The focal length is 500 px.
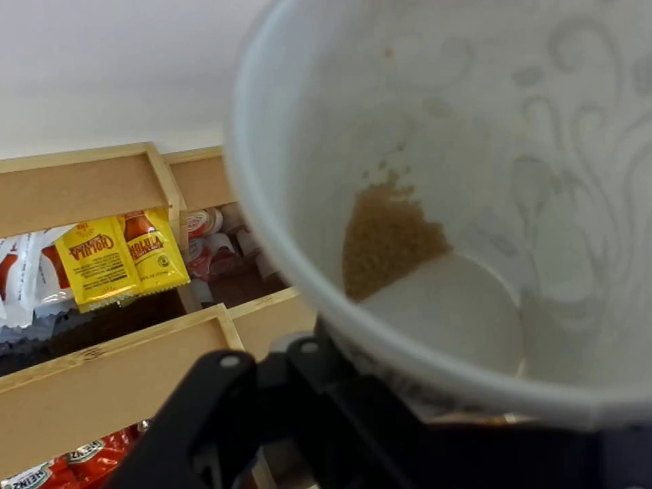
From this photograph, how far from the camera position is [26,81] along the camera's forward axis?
0.277 meters

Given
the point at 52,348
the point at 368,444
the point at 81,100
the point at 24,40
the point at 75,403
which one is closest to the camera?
the point at 368,444

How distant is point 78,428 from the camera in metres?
0.274

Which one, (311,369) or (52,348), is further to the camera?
(52,348)

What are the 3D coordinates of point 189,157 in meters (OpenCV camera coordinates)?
(-0.106, -0.067, 0.391)

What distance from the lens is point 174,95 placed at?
33.6 cm

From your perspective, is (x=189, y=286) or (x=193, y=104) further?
(x=189, y=286)

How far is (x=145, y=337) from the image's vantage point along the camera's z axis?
0.306 m

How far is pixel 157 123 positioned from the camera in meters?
0.353

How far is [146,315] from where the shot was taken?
0.404m

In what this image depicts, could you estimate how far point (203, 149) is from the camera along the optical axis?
400 millimetres

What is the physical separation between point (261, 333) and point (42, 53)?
0.207m

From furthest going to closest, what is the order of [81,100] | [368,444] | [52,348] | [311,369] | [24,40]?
1. [52,348]
2. [81,100]
3. [24,40]
4. [311,369]
5. [368,444]

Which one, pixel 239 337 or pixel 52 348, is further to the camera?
pixel 52 348

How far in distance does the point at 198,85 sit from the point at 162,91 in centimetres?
2.4

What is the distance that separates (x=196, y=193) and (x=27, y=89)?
0.424ft

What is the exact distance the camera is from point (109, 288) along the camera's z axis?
33.4 cm

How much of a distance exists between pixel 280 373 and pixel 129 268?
256 mm

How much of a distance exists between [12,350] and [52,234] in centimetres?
11.2

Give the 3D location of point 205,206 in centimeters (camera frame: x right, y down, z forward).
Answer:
(-9.1, -2.9, 38.3)

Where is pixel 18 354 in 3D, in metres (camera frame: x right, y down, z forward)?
(-0.230, 0.082, 0.382)

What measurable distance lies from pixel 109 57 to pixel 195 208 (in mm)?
124

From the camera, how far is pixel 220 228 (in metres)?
0.464
